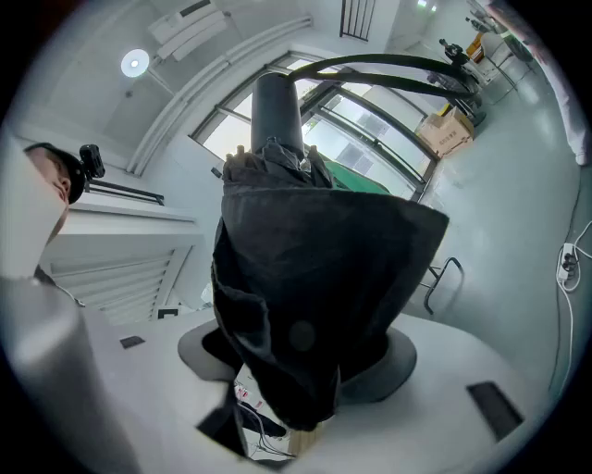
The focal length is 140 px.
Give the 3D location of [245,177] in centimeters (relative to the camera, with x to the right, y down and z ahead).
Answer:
(-3.1, -3.5, 7.8)

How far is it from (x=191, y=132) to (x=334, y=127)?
3.156 metres

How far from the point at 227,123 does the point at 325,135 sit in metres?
2.063

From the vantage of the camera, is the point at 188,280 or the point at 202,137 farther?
the point at 202,137

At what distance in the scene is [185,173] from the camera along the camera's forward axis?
6.672 ft

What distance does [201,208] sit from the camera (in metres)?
1.958

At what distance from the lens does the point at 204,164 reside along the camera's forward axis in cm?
198.7

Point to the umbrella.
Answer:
(314, 278)

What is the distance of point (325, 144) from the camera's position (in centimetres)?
213.3

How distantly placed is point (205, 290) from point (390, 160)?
11.327ft

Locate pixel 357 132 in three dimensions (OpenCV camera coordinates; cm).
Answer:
(109.1, -181.0, 205.1)

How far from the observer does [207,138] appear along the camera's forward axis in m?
2.352

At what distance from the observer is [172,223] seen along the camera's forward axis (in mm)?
1549

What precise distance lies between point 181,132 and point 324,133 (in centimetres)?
308.8

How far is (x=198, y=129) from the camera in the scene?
7.861 ft

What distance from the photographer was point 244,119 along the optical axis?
2.229 metres

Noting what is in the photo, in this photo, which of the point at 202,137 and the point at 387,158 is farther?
the point at 202,137
